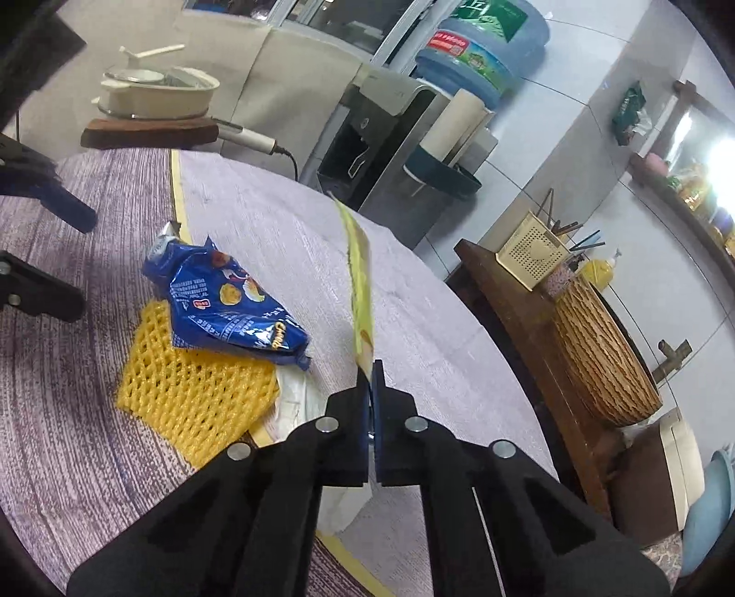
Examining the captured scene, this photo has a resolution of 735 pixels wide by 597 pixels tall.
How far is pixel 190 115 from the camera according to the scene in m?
0.384

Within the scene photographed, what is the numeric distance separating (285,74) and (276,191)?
1.943 ft

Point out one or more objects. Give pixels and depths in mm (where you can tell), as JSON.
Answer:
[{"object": "wooden board", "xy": [150, 134], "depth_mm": 267}, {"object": "blue bag", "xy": [230, 303], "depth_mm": 152}, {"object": "yellow snack wrapper", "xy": [359, 280]}, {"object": "net", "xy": [193, 390]}]

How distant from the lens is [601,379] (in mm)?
352

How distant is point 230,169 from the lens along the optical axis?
11.99 inches

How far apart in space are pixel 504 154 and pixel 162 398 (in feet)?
2.570

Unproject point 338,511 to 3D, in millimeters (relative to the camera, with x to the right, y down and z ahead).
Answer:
(-17, 126, 131)

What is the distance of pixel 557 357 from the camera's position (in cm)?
45.4

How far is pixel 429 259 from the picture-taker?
795mm

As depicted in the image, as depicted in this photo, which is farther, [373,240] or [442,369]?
[373,240]

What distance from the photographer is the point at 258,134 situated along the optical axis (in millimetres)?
522

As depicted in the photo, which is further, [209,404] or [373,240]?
[373,240]

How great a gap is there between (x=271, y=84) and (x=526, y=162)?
2.370ft

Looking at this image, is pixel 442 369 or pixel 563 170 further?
pixel 563 170

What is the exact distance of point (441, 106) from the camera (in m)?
0.493

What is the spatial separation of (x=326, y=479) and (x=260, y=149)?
0.644 metres

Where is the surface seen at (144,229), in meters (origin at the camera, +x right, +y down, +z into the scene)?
(-0.196, -0.059, 0.185)

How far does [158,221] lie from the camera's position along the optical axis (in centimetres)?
19.9
